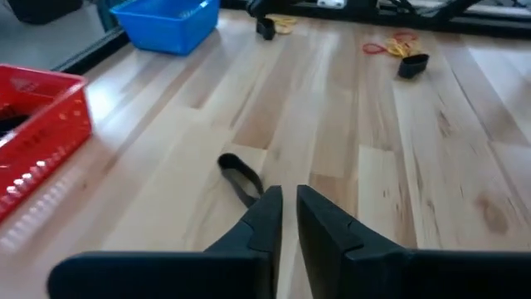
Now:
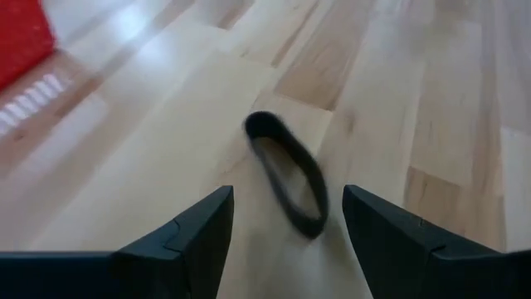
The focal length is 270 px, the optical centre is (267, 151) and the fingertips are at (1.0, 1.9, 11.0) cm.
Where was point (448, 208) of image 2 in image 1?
[330, 190]
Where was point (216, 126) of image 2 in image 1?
[200, 166]
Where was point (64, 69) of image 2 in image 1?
[100, 145]
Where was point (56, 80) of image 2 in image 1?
[96, 152]
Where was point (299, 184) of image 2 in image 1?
[251, 189]
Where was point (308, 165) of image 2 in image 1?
[255, 180]
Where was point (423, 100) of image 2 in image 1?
[319, 135]
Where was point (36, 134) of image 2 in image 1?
[93, 185]
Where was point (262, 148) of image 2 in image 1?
[229, 174]
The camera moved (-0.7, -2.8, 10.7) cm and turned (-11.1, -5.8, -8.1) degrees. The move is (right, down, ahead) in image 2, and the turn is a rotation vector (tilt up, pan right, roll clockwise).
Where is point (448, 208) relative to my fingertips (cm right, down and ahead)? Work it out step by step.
In image 1: (330, 190)
Lens distortion: small
Without the rotation = (330, 190) rotated by (11.1, 5.8, 8.1) degrees = (356, 148)
Shift in x = 356 − 448 = -92 px
Pixels from centre = 356 − 267 = 89 px
Depth = (focal length × move right − pixels from centre × move ahead) ÷ shift = (270 × (-0.7) − 89 × 10.7) ÷ (-92) = (-189 − 952.3) ÷ (-92) = -1141.3 ÷ (-92) = 12.4 cm
Right of the camera = (x − centre x) × depth ÷ focal length = (448 − 267) × 12.4 ÷ 270 = 8.3 cm
Down from the camera = (y − centre y) × depth ÷ focal length = (208 − 151) × 12.4 ÷ 270 = 2.6 cm
From the fingertips = (right, down, depth) − fingertips = (8.3, 2.6, 12.4) − (1.0, 1.9, 11.0) = (7.3, 0.7, 1.4) cm
Would the fingertips close on that exact spot? no
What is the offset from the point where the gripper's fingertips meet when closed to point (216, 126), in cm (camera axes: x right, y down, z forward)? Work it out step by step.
In image 1: (200, 166)
Lens distortion: small
Without the rotation = (200, 166) rotated by (11.1, 5.8, 8.1) degrees = (230, 106)
Shift in y = 106 − 126 = -20 px
Pixels from centre = 106 − 151 = -45 px
Depth = (focal length × move down − pixels from centre × move ahead) ÷ shift = (270 × (-2.8) − (-45) × 10.7) ÷ (-20) = (-756 − (-481.5)) ÷ (-20) = -274.5 ÷ (-20) = 13.7 cm
Right of the camera = (x − centre x) × depth ÷ focal length = (216 − 267) × 13.7 ÷ 270 = -2.6 cm
Down from the camera = (y − centre y) × depth ÷ focal length = (126 − 151) × 13.7 ÷ 270 = -1.3 cm
From the fingertips = (right, down, depth) − fingertips = (-2.6, -1.3, 13.7) − (1.0, 1.9, 11.0) = (-3.6, -3.2, 2.7) cm
Would the fingertips close on that exact spot? no
